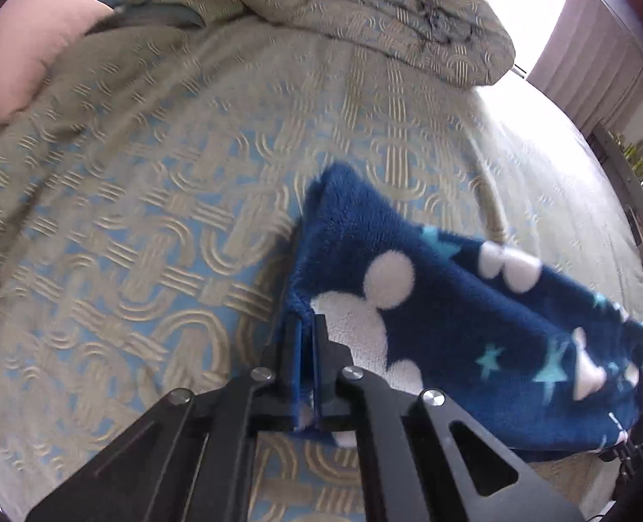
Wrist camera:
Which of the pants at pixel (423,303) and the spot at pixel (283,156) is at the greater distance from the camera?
The spot at pixel (283,156)
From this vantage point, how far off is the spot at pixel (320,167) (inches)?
About 9 inches
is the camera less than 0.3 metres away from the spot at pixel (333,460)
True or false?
True
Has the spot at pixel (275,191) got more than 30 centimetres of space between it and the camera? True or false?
False
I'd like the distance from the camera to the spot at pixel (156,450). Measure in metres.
About 0.04 metres
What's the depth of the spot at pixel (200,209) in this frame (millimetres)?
About 192 millimetres
